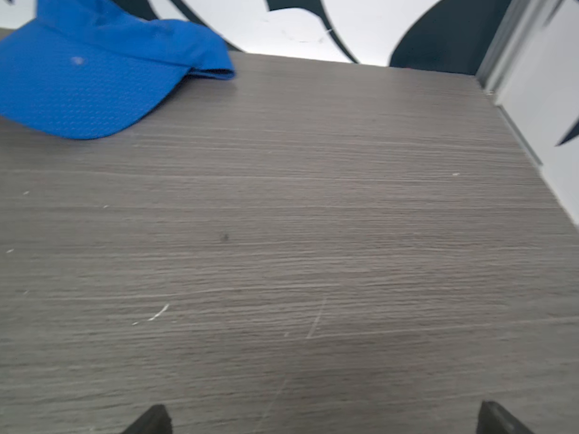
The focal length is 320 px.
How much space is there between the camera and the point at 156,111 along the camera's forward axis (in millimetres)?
312

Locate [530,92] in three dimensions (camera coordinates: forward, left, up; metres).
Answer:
(0.388, -0.317, 0.152)

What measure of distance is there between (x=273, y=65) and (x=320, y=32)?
87 millimetres

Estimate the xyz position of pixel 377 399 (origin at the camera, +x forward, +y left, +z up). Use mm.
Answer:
(164, -49, -94)

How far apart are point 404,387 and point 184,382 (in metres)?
0.120

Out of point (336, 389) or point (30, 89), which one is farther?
point (30, 89)

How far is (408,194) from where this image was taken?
0.874ft

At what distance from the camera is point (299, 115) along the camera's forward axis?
0.326m

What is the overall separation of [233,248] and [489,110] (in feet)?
1.118

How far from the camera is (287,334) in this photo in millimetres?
186

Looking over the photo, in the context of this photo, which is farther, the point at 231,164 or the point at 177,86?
the point at 177,86

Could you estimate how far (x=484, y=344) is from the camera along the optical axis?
0.606 feet

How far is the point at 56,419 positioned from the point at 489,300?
0.843 ft

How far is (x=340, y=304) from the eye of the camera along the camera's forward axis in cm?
19.9

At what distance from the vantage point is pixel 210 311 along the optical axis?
0.193 m

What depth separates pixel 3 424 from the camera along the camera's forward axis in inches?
6.21

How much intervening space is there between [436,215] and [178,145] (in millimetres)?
224

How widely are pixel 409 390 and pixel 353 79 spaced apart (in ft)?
1.061

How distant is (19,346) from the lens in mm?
180

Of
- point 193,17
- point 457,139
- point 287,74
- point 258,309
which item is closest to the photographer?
point 258,309

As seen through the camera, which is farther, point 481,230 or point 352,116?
point 352,116

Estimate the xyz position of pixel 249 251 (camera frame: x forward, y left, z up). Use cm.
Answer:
(22.1, 2.6, -2.3)

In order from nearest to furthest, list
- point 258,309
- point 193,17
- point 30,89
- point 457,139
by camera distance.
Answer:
point 258,309 < point 30,89 < point 457,139 < point 193,17
